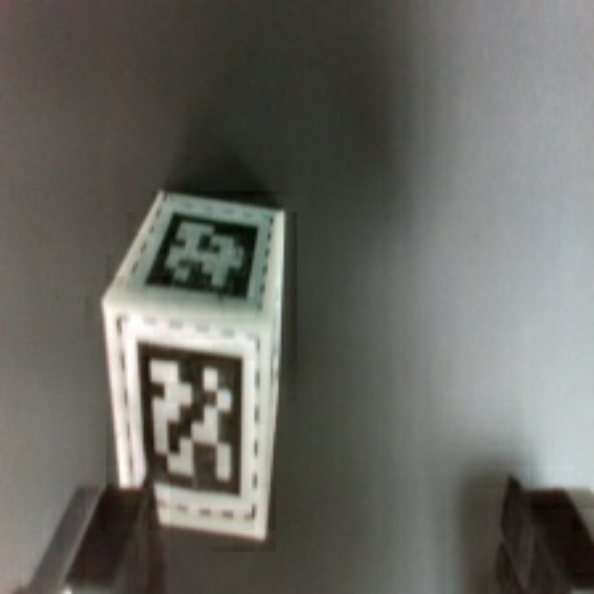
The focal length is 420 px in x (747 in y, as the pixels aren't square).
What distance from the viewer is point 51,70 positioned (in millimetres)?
94

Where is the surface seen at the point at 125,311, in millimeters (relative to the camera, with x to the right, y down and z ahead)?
(-31, 2, 75)

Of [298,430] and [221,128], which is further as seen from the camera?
[298,430]

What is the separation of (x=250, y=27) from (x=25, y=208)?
62 mm

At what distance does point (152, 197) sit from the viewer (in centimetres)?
10.1

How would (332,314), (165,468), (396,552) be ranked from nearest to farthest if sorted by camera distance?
1. (165,468)
2. (332,314)
3. (396,552)

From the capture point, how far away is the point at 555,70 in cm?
8.9

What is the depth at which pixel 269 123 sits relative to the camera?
0.095 m

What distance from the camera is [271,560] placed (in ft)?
0.435

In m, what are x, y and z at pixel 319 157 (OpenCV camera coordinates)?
(0.004, -0.017, 0.097)

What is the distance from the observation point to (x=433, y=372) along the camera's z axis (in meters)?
0.111

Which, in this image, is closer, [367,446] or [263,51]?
[263,51]

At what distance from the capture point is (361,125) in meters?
0.094

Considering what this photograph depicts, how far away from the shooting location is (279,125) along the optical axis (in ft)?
0.311

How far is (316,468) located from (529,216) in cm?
6.6

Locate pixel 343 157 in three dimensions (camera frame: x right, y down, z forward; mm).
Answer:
(10, -17, 96)

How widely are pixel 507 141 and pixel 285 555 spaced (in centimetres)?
9.1

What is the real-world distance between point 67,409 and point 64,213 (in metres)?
0.035

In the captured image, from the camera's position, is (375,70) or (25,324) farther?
(25,324)

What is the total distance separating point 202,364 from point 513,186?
2.86 inches

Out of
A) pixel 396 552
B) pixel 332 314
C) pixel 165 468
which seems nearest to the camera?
pixel 165 468

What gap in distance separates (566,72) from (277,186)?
6.4cm

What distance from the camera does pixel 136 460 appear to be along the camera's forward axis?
0.080m
